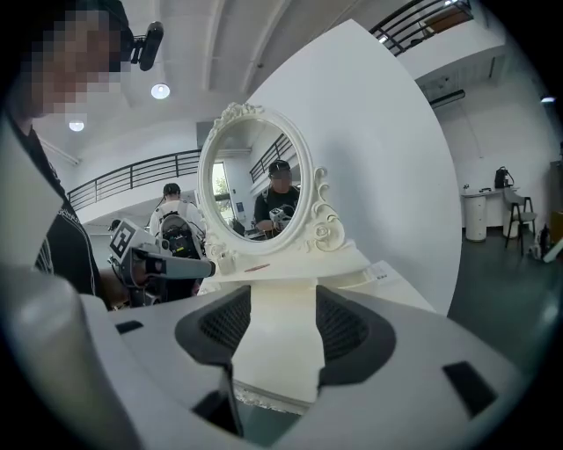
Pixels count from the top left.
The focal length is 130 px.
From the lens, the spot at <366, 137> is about 472 mm away.
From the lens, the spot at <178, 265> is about 155 mm away.
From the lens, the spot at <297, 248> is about 510 mm away.
